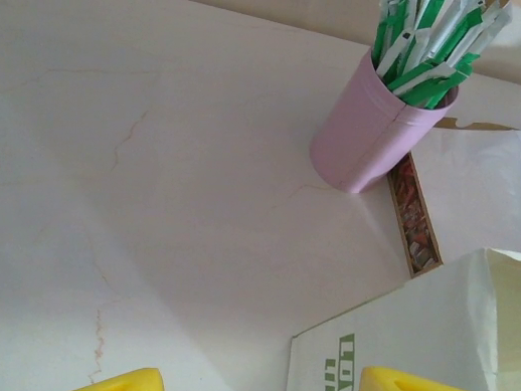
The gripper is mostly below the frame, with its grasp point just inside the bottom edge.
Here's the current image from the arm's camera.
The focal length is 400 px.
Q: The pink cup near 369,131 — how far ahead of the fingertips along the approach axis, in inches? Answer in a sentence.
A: Looking down the gripper's axis, the fingertips are behind the pink cup near 369,131 by 13.9 in.
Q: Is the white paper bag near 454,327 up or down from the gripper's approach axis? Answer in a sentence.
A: To aim directly at the white paper bag near 454,327, the end effector must shift, in its own frame, down.
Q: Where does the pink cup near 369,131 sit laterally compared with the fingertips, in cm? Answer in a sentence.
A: Laterally, the pink cup near 369,131 lies away from the gripper tips by 11.6 cm right.
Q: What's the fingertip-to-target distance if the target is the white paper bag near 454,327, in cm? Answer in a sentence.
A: The straight-line distance between the gripper tips and the white paper bag near 454,327 is 11.7 cm.
